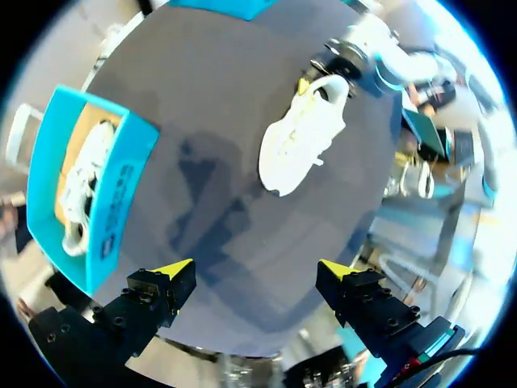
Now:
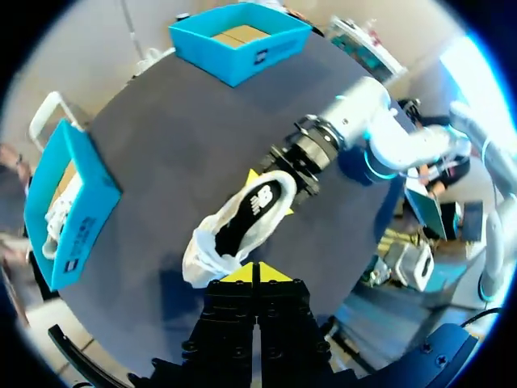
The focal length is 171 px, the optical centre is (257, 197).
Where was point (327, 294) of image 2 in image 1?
[371, 190]
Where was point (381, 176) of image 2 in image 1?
[393, 87]
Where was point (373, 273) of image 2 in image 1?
[386, 187]
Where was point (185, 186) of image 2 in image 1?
[234, 104]
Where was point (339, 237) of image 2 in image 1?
[369, 138]
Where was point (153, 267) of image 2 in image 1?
[217, 200]
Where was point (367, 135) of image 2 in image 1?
[378, 56]
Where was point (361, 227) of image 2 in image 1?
[381, 131]
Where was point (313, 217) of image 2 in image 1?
[347, 121]
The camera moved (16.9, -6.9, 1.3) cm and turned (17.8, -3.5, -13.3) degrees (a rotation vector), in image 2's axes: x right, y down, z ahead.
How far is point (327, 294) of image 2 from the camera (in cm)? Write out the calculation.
Same point in image 1: (371, 190)
Lens distortion: too large to triangulate
Depth: about 38.3 cm
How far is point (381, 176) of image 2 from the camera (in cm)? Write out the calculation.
Same point in image 1: (393, 87)
Lens distortion: too large to triangulate
Depth: about 32.2 cm
